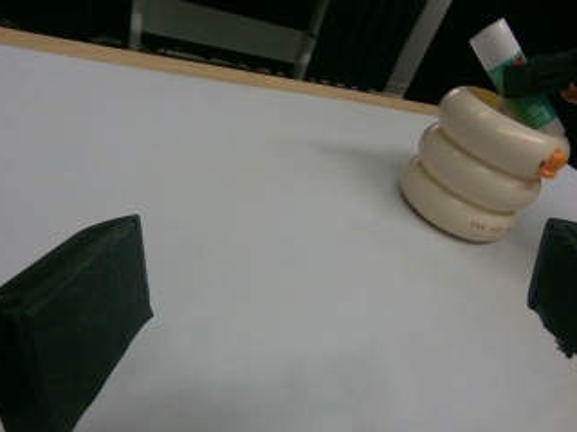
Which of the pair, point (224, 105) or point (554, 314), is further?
point (224, 105)

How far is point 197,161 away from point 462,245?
0.216 meters

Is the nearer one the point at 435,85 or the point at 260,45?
the point at 435,85

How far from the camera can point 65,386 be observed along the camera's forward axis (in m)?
0.061

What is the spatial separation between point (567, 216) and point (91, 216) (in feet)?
1.584

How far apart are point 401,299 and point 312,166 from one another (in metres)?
0.142

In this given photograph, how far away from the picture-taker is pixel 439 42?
1420mm

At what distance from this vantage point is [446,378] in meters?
0.200

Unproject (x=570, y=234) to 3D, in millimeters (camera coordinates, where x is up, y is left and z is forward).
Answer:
(-4, -57, 77)

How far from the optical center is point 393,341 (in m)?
0.209

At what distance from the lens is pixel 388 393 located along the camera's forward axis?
0.183 m

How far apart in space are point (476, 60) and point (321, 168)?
3.820ft

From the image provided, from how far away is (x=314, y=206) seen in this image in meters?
0.286

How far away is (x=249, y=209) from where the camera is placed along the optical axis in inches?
10.22

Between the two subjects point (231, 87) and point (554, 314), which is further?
point (231, 87)

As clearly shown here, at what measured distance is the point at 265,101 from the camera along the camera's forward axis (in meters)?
0.413

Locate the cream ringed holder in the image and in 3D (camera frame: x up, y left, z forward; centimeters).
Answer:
(476,170), at (3.4, -13.8, 28.1)

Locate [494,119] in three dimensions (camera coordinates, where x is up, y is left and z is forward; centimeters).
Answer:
(6.7, -14.3, 26.6)
